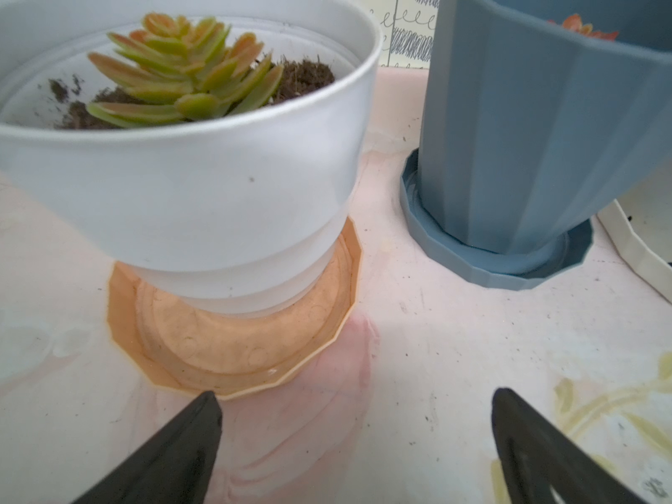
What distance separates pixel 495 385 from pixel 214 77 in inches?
7.19

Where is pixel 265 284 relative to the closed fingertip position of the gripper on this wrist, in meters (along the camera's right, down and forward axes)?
(-0.035, -0.036, 0.021)

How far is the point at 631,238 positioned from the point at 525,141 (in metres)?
0.148

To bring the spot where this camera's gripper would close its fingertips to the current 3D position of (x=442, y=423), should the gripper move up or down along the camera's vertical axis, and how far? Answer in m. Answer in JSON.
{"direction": "down", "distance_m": 0.031}

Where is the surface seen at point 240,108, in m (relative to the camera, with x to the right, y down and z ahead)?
(-0.034, -0.049, 0.105)

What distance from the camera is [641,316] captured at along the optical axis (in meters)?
0.167

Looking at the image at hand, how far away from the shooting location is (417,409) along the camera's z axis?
5.54 inches

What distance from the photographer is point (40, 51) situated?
0.363ft

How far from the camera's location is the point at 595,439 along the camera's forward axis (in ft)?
0.435

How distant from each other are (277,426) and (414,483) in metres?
0.066

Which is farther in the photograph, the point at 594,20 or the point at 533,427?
the point at 594,20

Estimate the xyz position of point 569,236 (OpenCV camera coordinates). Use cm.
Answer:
(16.1, -1.0, 18.2)

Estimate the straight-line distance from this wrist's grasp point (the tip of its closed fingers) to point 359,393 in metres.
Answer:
0.052

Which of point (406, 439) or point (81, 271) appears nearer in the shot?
point (406, 439)

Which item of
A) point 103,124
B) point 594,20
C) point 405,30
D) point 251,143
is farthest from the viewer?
point 405,30

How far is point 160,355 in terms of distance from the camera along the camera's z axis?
0.154 m

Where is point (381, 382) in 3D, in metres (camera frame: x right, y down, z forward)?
(0.024, 0.064, 0.148)

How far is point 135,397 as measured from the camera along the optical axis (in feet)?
0.475

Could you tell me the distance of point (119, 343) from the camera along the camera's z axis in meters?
0.142

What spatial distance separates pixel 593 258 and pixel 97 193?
27.2 centimetres

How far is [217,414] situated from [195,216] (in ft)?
0.211

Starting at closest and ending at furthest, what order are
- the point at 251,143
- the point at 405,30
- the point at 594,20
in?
the point at 251,143 < the point at 594,20 < the point at 405,30

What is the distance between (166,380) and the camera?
0.139 metres

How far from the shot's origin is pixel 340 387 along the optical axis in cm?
14.6

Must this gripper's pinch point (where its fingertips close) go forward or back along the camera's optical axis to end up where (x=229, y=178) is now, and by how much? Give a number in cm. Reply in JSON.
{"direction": "back", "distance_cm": 2.8}

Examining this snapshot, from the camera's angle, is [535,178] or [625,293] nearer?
[535,178]

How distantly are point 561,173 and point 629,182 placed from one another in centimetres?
3.9
